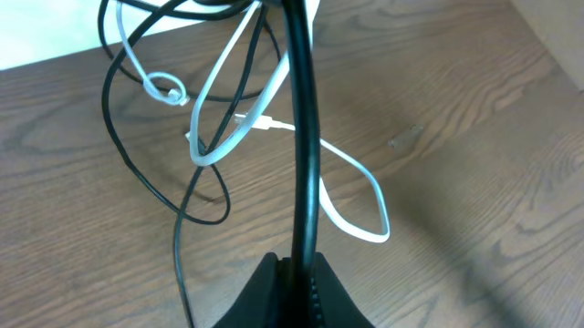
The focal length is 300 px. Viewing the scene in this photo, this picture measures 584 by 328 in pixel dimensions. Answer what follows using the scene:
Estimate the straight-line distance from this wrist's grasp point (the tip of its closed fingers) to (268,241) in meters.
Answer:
0.300

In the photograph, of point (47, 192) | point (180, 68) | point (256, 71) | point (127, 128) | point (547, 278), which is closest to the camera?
point (47, 192)

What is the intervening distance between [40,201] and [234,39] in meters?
0.326

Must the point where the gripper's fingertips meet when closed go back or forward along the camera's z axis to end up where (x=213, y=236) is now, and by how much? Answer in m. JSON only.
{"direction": "forward", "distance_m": 0.275}

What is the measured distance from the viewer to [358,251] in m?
0.416

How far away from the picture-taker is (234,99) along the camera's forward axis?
43.6 cm

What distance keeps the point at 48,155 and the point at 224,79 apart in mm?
239

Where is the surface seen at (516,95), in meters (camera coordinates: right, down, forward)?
(0.464, -0.145, 0.613)

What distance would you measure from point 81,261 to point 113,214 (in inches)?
2.26

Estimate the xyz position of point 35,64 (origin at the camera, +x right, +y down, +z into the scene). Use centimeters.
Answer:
(-33.1, -12.8, 37.5)

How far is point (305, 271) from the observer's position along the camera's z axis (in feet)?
0.254

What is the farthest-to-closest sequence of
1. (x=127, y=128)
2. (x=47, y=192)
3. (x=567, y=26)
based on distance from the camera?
(x=567, y=26), (x=127, y=128), (x=47, y=192)

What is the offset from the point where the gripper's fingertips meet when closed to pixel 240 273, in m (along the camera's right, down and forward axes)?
(-0.065, 0.102, 0.270)

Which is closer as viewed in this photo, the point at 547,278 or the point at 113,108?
the point at 113,108

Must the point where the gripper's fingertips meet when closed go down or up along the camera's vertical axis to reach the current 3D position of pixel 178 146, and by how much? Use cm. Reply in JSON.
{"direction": "up", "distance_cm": 5.8}

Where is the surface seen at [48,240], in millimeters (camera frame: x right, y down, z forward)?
(-270, 84, 322)

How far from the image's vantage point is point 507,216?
20.00 inches

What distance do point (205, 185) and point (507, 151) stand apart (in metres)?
0.548

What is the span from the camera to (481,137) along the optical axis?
549mm

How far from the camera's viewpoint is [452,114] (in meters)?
0.546

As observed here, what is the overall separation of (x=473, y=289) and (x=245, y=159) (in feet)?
1.294

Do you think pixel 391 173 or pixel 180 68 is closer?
pixel 180 68

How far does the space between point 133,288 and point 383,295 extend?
31.6 centimetres

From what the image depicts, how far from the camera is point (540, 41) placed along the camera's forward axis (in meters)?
0.696

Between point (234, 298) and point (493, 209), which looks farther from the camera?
point (493, 209)

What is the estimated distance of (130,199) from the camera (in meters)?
0.357

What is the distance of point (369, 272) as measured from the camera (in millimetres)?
411
